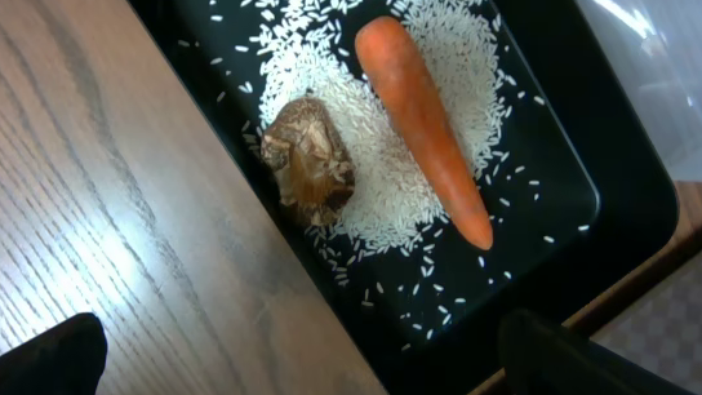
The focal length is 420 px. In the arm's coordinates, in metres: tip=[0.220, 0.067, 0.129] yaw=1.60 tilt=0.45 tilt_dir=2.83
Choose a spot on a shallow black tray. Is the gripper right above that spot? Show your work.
Shallow black tray: at (594, 164)
Where the gripper would land: (262, 236)
Gap right in the picture ≈ 0.198 m
Gap up in the picture ≈ 0.042 m
Picture right, in the arm's axes = (cos(yaw), sin(yaw)) = (cos(1.60), sin(1.60)) = (-0.029, 1.000)
Picture up, in the arm's axes = (-sin(yaw), cos(yaw)) = (-1.000, -0.029)
Move = gap right * picture right + gap up * picture up = 0.198 * (-0.029, 1.000) + 0.042 * (-1.000, -0.029) = (-0.048, 0.197) m
Goal = tip + move = (0.220, 0.067) + (-0.048, 0.197) = (0.172, 0.264) m
Distance to move = sqrt((-0.048)^2 + 0.197^2) = 0.203 m
Lined up (within 0.02 m)? 0.203 >= 0.02, so no
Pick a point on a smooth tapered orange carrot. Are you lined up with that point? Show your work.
Smooth tapered orange carrot: at (391, 60)
Where the gripper would land: (262, 236)
Gap right in the picture ≈ 0.062 m
Gap up in the picture ≈ 0.092 m
Picture right, in the arm's axes = (cos(yaw), sin(yaw)) = (cos(1.60), sin(1.60)) = (-0.029, 1.000)
Picture up, in the arm's axes = (-sin(yaw), cos(yaw)) = (-1.000, -0.029)
Move = gap right * picture right + gap up * picture up = 0.062 * (-0.029, 1.000) + 0.092 * (-1.000, -0.029) = (-0.094, 0.059) m
Goal = tip + move = (0.220, 0.067) + (-0.094, 0.059) = (0.126, 0.126) m
Distance to move = sqrt((-0.094)^2 + 0.059^2) = 0.111 m
Lined up (within 0.02 m)? 0.111 >= 0.02, so no
